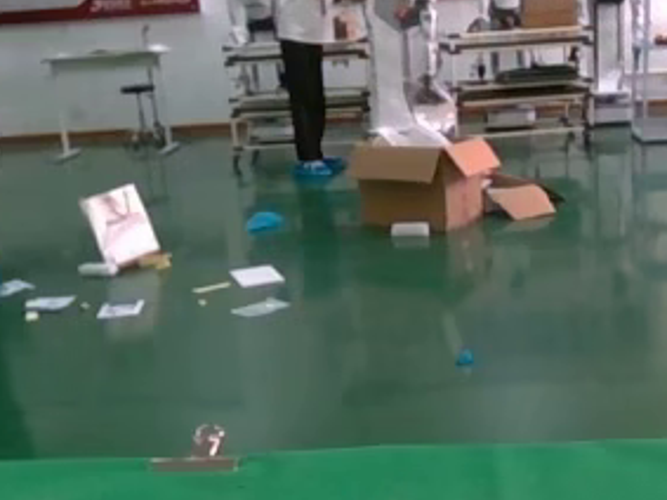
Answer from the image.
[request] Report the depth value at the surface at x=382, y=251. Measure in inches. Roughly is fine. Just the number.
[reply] 178
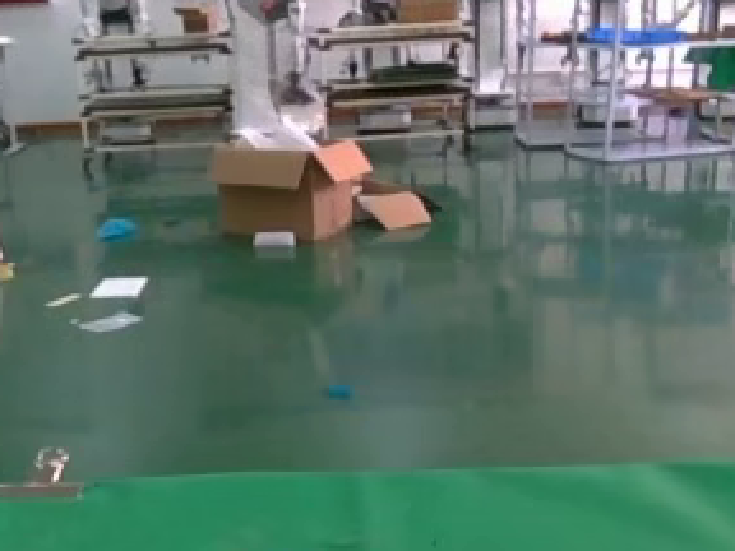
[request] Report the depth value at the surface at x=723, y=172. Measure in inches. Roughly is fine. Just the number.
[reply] 240
